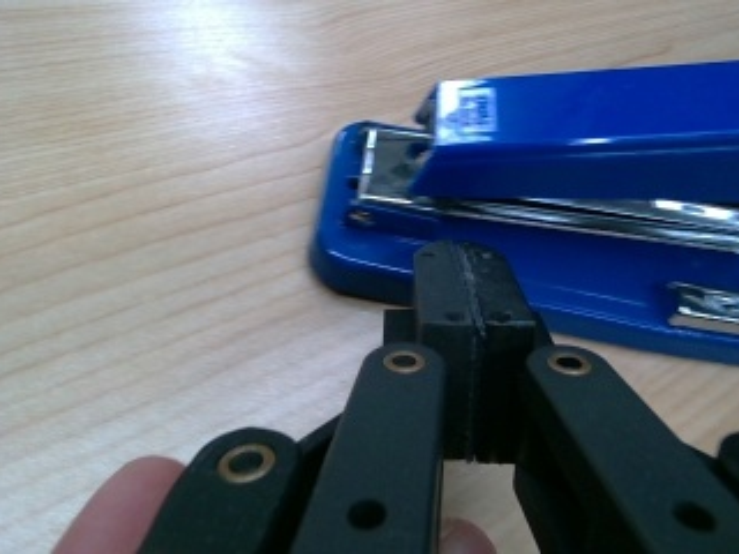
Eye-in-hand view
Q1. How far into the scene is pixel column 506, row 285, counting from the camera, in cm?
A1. ~8.2 cm

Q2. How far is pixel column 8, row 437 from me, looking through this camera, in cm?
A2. ~9.5 cm

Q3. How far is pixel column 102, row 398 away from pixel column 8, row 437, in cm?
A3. ~1.6 cm

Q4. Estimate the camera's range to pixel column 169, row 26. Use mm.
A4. ~163 mm

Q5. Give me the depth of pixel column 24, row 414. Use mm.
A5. ~98 mm

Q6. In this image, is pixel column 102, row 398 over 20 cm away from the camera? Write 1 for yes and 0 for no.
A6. 0

